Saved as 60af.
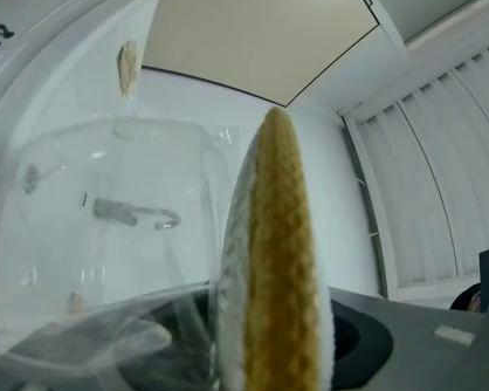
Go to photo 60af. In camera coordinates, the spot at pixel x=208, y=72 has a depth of 0.88 metres.
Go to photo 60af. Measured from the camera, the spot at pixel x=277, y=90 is 1.11 metres away.
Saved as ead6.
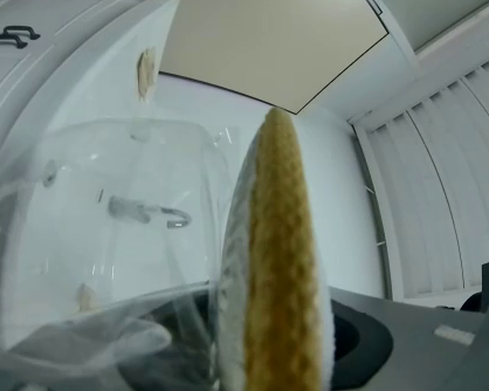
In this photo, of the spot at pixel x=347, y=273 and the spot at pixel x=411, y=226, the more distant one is the spot at pixel x=411, y=226.
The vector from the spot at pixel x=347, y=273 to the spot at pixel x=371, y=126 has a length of 1.66 metres.
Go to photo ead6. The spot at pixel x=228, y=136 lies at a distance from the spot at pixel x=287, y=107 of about 0.63 metres.
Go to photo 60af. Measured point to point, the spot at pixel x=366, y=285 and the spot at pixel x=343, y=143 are 1.40 metres apart.
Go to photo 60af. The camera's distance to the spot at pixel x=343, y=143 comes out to 1.68 metres.
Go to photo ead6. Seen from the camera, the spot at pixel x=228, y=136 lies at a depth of 0.89 metres.
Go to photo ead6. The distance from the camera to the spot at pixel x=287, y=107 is 1.21 metres.
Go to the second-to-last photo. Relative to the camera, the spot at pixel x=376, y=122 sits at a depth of 1.56 metres.
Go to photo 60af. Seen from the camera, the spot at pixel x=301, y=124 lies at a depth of 1.32 metres.
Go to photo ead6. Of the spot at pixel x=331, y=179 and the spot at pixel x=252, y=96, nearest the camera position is the spot at pixel x=252, y=96.
